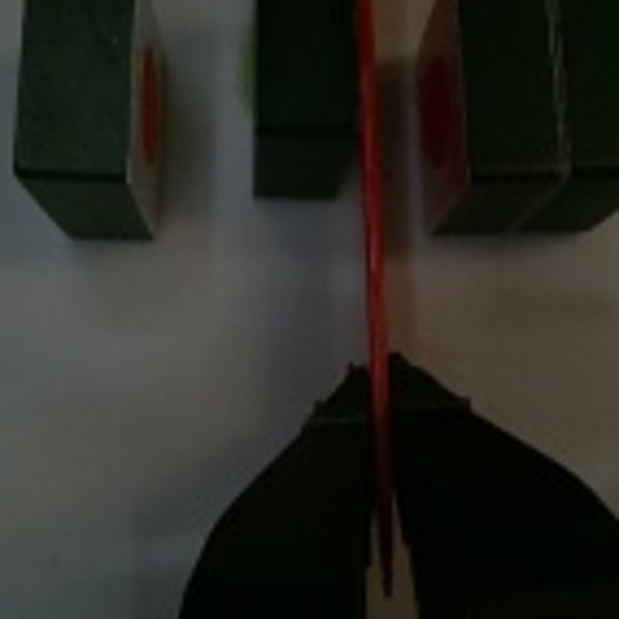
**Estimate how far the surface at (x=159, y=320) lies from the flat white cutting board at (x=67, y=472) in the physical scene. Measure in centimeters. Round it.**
It's about 3 cm.

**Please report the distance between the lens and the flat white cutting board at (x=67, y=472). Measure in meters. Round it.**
Its depth is about 0.14 m.

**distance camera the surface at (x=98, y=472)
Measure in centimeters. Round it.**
About 14 cm from the camera.

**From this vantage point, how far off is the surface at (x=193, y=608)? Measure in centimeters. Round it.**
It's roughly 7 cm from the lens.

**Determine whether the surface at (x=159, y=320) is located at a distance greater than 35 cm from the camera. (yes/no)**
no

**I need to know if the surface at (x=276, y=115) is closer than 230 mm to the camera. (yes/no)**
yes

